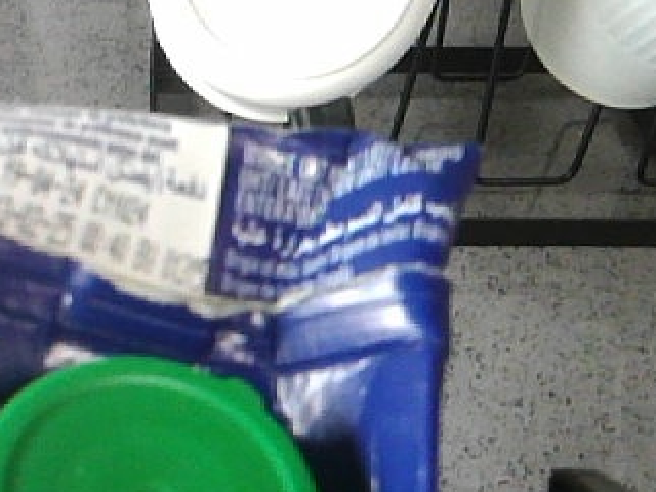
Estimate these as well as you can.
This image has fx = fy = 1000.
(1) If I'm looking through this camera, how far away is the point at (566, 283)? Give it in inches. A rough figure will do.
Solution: 16 inches
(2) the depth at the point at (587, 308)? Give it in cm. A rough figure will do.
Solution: 39 centimeters
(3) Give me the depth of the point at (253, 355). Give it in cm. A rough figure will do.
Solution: 10 centimeters
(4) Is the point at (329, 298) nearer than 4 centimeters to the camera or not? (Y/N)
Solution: N
